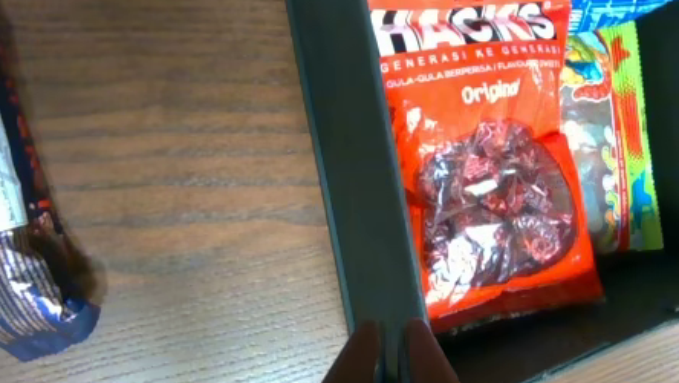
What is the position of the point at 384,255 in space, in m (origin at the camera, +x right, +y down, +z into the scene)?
(0.017, 0.022, 0.177)

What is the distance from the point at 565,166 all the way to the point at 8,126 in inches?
8.63

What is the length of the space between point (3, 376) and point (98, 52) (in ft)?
0.42

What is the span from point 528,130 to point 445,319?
3.46 inches

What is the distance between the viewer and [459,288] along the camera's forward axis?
0.635 feet

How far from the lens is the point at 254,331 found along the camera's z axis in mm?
225

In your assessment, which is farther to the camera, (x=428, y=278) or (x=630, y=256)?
(x=630, y=256)

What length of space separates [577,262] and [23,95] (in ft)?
0.79

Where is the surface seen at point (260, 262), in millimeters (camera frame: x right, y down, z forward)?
(-34, 31, 226)

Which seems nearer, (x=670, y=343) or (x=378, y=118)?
(x=378, y=118)

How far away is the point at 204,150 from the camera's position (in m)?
0.22

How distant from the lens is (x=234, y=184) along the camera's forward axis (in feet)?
0.73

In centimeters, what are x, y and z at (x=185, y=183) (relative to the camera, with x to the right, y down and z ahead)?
(-6.4, -0.4, 21.7)

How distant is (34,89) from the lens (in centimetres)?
20.2

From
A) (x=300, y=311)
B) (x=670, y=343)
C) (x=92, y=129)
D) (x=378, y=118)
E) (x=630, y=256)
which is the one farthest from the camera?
(x=670, y=343)

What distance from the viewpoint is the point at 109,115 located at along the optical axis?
209mm

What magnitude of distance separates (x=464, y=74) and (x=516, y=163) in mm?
45

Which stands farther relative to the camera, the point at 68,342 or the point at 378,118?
the point at 68,342

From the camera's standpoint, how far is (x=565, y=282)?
21.8 cm

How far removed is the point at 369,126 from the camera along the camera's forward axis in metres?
0.17

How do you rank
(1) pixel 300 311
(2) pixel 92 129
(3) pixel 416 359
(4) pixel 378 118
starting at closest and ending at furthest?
(3) pixel 416 359, (4) pixel 378 118, (2) pixel 92 129, (1) pixel 300 311

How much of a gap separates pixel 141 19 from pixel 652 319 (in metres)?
0.24

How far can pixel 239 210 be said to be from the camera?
0.22 m
